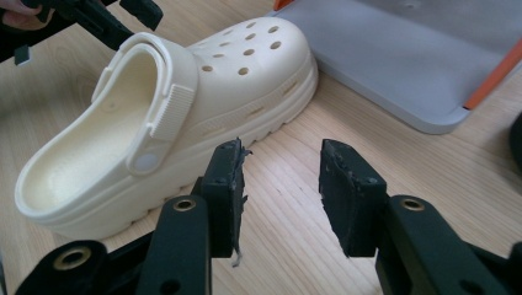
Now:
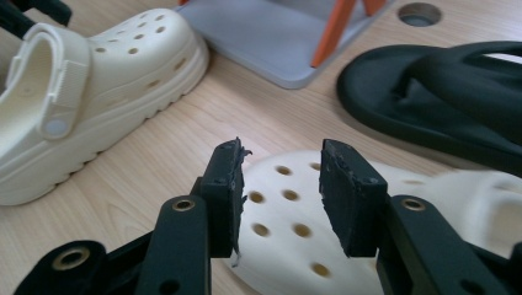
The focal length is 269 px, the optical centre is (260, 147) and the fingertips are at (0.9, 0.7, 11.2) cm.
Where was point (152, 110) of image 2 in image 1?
[248, 140]
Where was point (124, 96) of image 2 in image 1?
[223, 125]
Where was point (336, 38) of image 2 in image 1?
[504, 75]
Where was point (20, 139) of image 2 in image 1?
[105, 173]
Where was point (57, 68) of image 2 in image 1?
[160, 93]
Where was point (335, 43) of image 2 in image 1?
[500, 80]
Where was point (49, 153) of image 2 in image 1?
[133, 189]
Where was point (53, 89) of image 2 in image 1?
[152, 118]
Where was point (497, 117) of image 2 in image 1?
out of view
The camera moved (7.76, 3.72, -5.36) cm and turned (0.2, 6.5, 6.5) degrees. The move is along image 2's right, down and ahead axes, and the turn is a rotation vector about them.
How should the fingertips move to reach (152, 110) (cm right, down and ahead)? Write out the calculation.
Same point in image 1: (248, 140)
Lens distortion: small
Without the rotation = (248, 140) rotated by (-0.2, -6.5, -6.5) degrees = (217, 144)
Shift in x = 217 - 152 = 65 px
Pixels from centre = 217 - 260 = -43 px
Depth = (focal length * move right - pixels from centre * move ahead) / shift = (269 * 7.76 - (-43) * (-5.36)) / 65 = (2087.44 - 230.48) / 65 = 1856.96 / 65 = 28.6 cm
Right of the camera = (x - centre x) * depth / focal length = (152 - 260) * 28.6 / 269 = -11.5 cm
Down from the camera = (y - centre y) * depth / focal length = (110 - 147) * 28.6 / 269 = -3.9 cm
Offset = (right, down, depth) - fingertips = (-11.5, -3.9, 28.6) - (0.9, 0.7, 11.2) = (-12.4, -4.6, 17.4) cm
If I closed now, would that point be between the fingertips? no
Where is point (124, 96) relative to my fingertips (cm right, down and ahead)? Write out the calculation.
Same point in image 1: (223, 125)
Lens distortion: small
Without the rotation = (223, 125) rotated by (-0.2, -6.5, -6.5) degrees = (189, 132)
Shift in x = 189 - 124 = 65 px
Pixels from centre = 189 - 260 = -71 px
Depth = (focal length * move right - pixels from centre * move ahead) / shift = (269 * 7.76 - (-71) * (-5.36)) / 65 = (2087.44 - 380.56) / 65 = 1706.88 / 65 = 26.3 cm
Right of the camera = (x - centre x) * depth / focal length = (124 - 260) * 26.3 / 269 = -13.3 cm
Down from the camera = (y - centre y) * depth / focal length = (96 - 147) * 26.3 / 269 = -5.0 cm
Offset = (right, down, depth) - fingertips = (-13.3, -5.0, 26.3) - (0.9, 0.7, 11.2) = (-14.2, -5.7, 15.1) cm
If I closed now, would that point be between the fingertips? no
